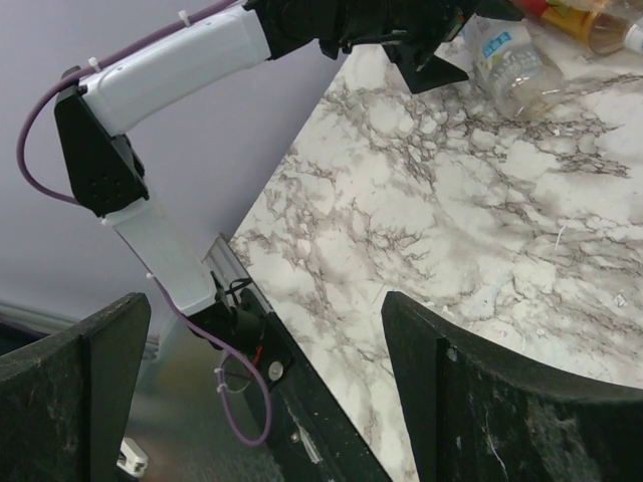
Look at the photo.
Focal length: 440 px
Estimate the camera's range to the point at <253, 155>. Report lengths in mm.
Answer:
From the viewpoint of this photo, the point at <253, 155> is 871 millimetres away.
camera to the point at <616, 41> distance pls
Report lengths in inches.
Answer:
The point at <616, 41> sits 17.9 inches from the camera.
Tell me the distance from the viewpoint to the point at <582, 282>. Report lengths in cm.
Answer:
The point at <582, 282> has a depth from the camera of 41.5 centimetres.
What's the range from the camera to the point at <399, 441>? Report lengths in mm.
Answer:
The distance between the lens and the point at <399, 441> is 475 millimetres.
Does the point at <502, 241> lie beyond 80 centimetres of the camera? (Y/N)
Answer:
N.
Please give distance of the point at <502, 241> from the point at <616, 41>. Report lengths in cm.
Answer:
A straight line from the point at <502, 241> to the point at <616, 41> would be 22.2 centimetres long.
